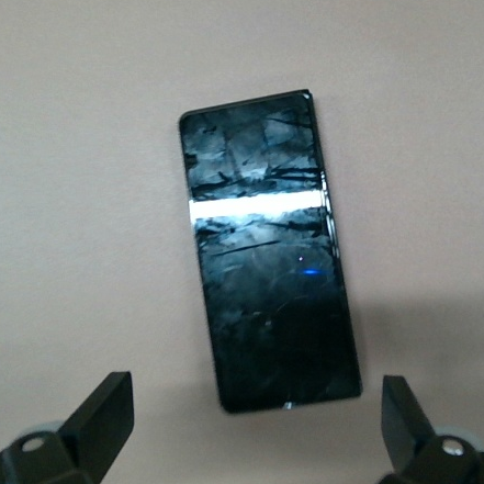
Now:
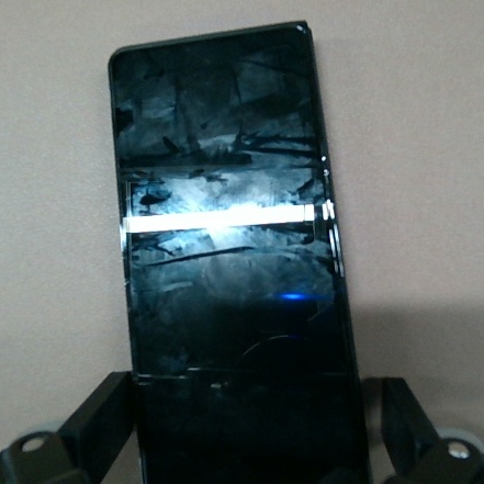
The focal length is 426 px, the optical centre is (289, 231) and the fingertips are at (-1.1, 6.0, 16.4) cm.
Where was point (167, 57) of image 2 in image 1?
[217, 118]
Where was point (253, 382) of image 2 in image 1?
[284, 325]
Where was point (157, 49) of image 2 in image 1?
[210, 113]
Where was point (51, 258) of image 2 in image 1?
[144, 253]
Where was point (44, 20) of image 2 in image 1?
[128, 92]
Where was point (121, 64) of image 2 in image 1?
[187, 123]
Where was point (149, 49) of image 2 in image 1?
[205, 113]
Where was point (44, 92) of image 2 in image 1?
[133, 142]
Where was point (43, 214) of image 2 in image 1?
[137, 224]
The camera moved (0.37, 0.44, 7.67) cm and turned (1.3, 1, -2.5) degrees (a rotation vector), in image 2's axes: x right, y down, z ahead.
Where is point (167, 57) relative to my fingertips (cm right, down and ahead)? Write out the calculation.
In image 1: (217, 118)
Lens distortion: small
With the camera's turn undone = (217, 118) rotated by (-1.3, -1, 2.5) degrees = (215, 125)
Disparity in y = 125 - 57 = 68 px
Pixels from centre = 125 - 231 = -106 px
Depth = (focal length × move down - pixels from centre × move ahead) / disparity = (426 × 0.44 - (-106) × 7.67) / 68 = (187.44 - (-813.02)) / 68 = 1000.46 / 68 = 14.7 cm
Right of the camera = (x - centre x) × depth / focal length = (167 - 289) × 14.7 / 426 = -4.2 cm
Down from the camera = (y - centre y) × depth / focal length = (57 - 231) × 14.7 / 426 = -6.0 cm
From the fingertips = (right, down, depth) - fingertips = (-4.2, -6.0, 14.7) - (-1.1, 6.0, 16.4) = (-3.1, -12.0, -1.7) cm
Is that point where the fingertips would close? no
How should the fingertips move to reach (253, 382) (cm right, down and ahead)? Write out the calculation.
In image 1: (284, 325)
Lens distortion: small
With the camera's turn undone = (284, 325) rotated by (-1.3, -1, 2.5) degrees = (272, 335)
Disparity in y = 335 - 382 = -47 px
Pixels from centre = 335 - 231 = 104 px
Depth = (focal length × move down - pixels from centre × move ahead) / disparity = (426 × 0.44 - 104 × 7.67) / (-47) = (187.44 - 797.68) / (-47) = -610.24 / (-47) = 13.0 cm
Right of the camera = (x - centre x) × depth / focal length = (253 - 289) × 13.0 / 426 = -1.1 cm
Down from the camera = (y - centre y) × depth / focal length = (382 - 231) × 13.0 / 426 = 4.6 cm
From the fingertips = (right, down, depth) - fingertips = (-1.1, 4.6, 13.0) - (-1.1, 6.0, 16.4) = (0.0, -1.4, -3.4) cm
Is that point where the fingertips would close? maybe
